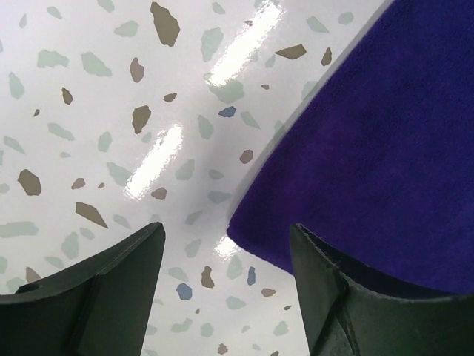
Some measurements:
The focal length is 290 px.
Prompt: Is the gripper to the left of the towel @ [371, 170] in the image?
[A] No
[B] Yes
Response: B

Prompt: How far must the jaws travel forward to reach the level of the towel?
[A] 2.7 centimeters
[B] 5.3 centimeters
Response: B

